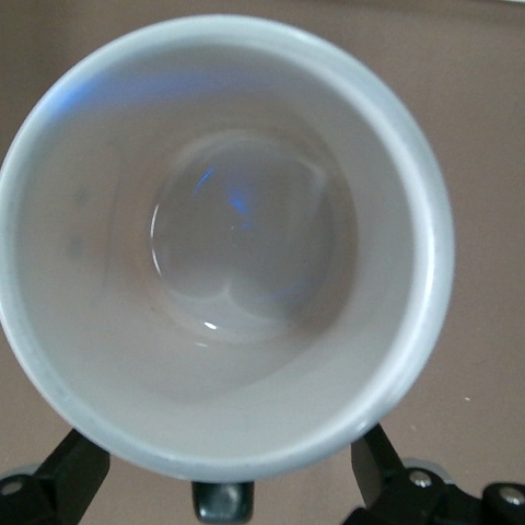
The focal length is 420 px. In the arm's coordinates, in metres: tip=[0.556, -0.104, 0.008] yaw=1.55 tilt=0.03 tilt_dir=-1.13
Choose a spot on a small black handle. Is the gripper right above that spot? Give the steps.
Small black handle: at (223, 500)
Spot straight below the gripper: (230, 418)
Gap right in the image ≈ 0.002 m
Gap up in the image ≈ 0.002 m
Image right, in the arm's axes = (cos(yaw), sin(yaw)) = (cos(1.55), sin(1.55)) = (0.021, 1.000)
Image up, in the arm's axes = (-sin(yaw), cos(yaw)) = (-1.000, 0.021)
Move = gap right × image right + gap up × image up = 0.002 × (0.021, 1.000) + 0.002 × (-1.000, 0.021) = (-0.002, 0.002) m
Goal = tip + move = (0.556, -0.104) + (-0.002, 0.002) = (0.554, -0.102) m
Length of the move = √((-0.002)² + 0.002²) = 0.003 m
Lined up (within 0.02 m)? 0.003 < 0.02, so yes
